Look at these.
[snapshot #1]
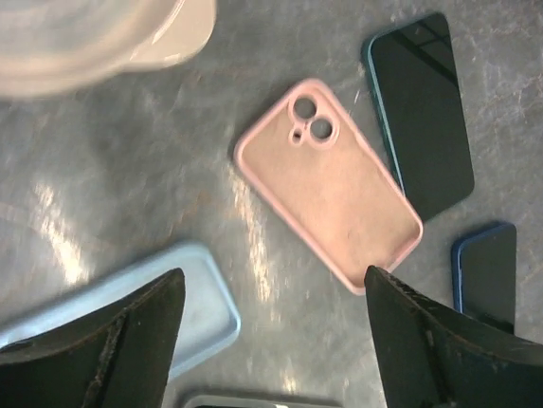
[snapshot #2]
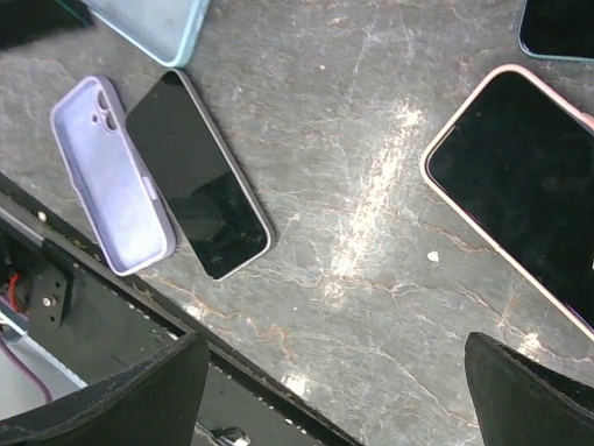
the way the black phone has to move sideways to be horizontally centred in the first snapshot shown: left.
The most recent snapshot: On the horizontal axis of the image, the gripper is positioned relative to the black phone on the right.
